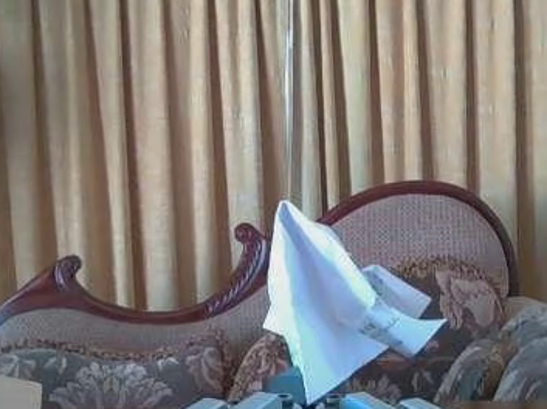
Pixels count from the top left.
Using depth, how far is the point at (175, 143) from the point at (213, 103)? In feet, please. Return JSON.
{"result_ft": 0.7}
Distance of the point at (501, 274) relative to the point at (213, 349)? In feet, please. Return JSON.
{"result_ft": 2.8}
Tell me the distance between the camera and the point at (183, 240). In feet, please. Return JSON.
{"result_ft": 7.9}
